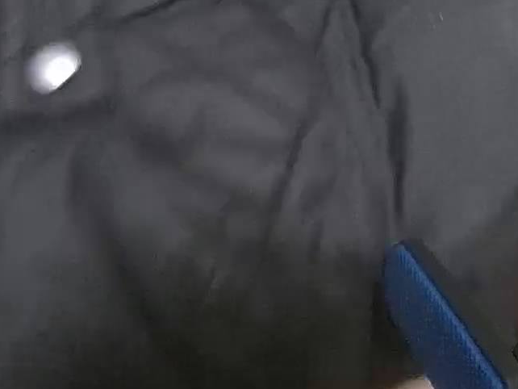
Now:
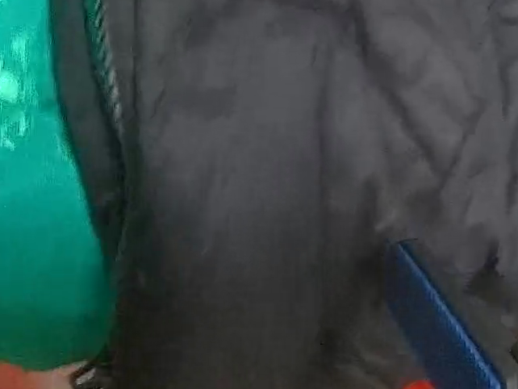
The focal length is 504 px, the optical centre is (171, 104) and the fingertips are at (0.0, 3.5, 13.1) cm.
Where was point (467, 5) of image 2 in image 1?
[277, 4]
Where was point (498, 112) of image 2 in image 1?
[364, 102]
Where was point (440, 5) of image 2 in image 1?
[226, 33]
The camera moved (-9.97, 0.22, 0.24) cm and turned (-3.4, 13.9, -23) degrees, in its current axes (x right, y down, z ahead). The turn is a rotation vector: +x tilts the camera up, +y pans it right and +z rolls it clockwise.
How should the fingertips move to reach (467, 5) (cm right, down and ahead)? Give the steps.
In image 1: (277, 4)
Lens distortion: too large to triangulate
Depth ≈ 15.6 cm
Right of the camera ≈ 10.6 cm
Down from the camera ≈ -3.6 cm
From the fingertips = (right, down, depth) - fingertips = (10.6, -3.6, 15.6) - (0.0, 3.5, 13.1) = (10.6, -7.1, 2.5) cm
Between the fingers? no
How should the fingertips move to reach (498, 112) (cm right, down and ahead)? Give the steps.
In image 1: (364, 102)
Lens distortion: too large to triangulate
Depth ≈ 14.5 cm
Right of the camera ≈ 11.1 cm
Down from the camera ≈ 0.3 cm
From the fingertips = (right, down, depth) - fingertips = (11.1, 0.3, 14.5) - (0.0, 3.5, 13.1) = (11.1, -3.2, 1.4) cm
Between the fingers? no
